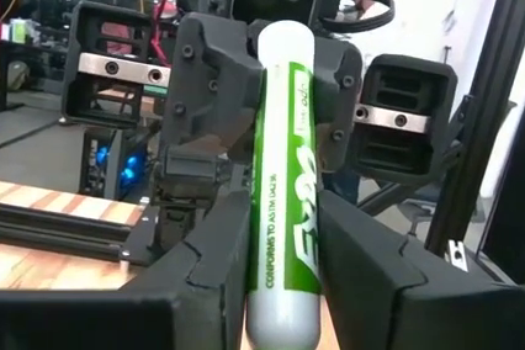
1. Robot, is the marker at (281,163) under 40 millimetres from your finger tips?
yep
